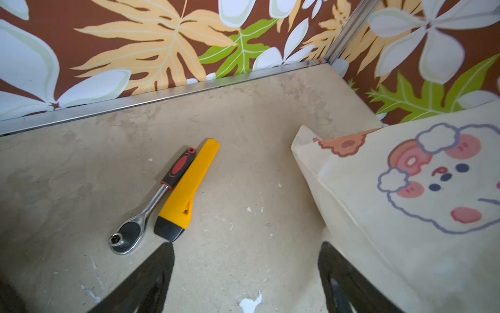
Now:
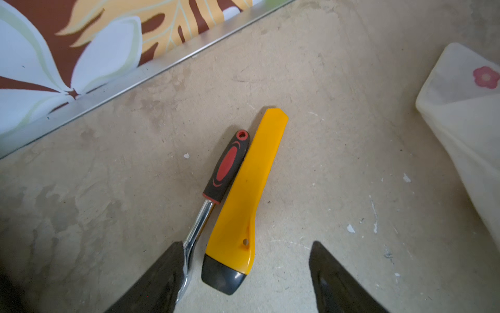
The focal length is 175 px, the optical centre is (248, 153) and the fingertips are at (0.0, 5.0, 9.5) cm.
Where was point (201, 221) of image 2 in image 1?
[157, 198]
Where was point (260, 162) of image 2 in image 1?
[201, 166]
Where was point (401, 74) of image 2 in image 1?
[282, 134]
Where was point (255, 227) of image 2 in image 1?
[193, 204]
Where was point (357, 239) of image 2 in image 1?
[252, 215]
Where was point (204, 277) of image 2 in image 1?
[156, 231]
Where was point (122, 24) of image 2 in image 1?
[118, 72]
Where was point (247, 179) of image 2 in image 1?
[191, 175]
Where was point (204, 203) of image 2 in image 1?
[160, 188]
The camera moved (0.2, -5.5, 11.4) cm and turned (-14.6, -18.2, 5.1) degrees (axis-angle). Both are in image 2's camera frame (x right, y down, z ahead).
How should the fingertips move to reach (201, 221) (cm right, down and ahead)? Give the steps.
Match in image 1: (157, 198)
Lens distortion: small
Corrected for the turn = (157, 198) rotated by (14.6, 18.2, -5.1) degrees = (223, 155)
Disparity in y = 155 − 221 = -66 px
Pixels from centre = 155 − 153 = 2 px
Depth = (focal length × move down − pixels from centre × move ahead) / disparity = (175 × (-5.5) − 2 × 11.4) / (-66) = (-962.5 − 22.8) / (-66) = -985.3 / (-66) = 14.9 cm
Right of the camera ≈ -3.9 cm
Down from the camera ≈ 5.4 cm
Offset = (right, down, depth) − fingertips = (-3.9, 5.4, 14.9) − (0.0, 5.0, 9.5) = (-3.9, 0.4, 5.4) cm
Between the fingers? no
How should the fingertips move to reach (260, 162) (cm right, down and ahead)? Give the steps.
Match in image 1: (201, 166)
Lens distortion: small
Corrected for the turn = (201, 166) rotated by (14.6, 18.2, -5.1) degrees = (257, 123)
Disparity in y = 123 − 162 = -39 px
Pixels from centre = 123 − 153 = -30 px
Depth = (focal length × move down − pixels from centre × move ahead) / disparity = (175 × (-5.5) − (-30) × 11.4) / (-39) = (-962.5 − (-342)) / (-39) = -620.5 / (-39) = 15.9 cm
Right of the camera = (x − centre x) × depth / focal length = (260 − 248) × 15.9 / 175 = 1.1 cm
Down from the camera = (y − centre y) × depth / focal length = (162 − 153) × 15.9 / 175 = 0.8 cm
Offset = (right, down, depth) − fingertips = (1.1, 0.8, 15.9) − (0.0, 5.0, 9.5) = (1.1, -4.2, 6.4) cm
Between the fingers? no
